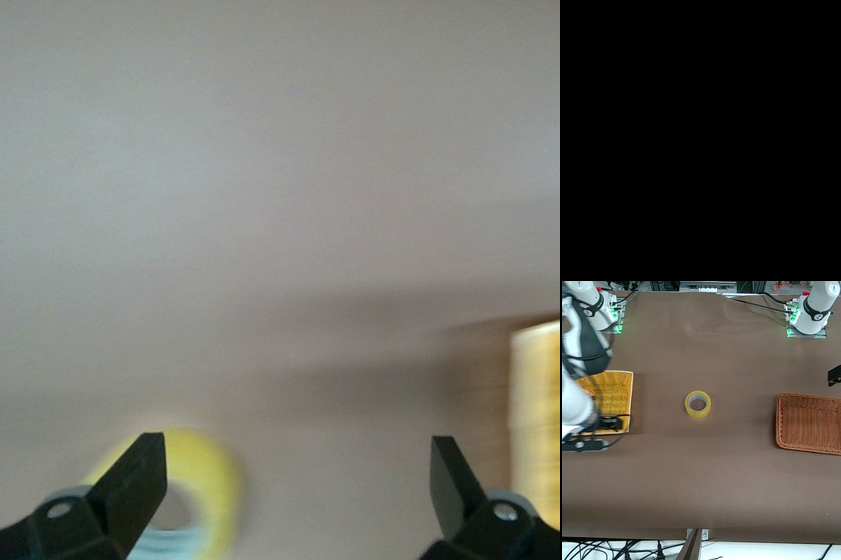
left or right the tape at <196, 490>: left
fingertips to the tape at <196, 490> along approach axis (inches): 7
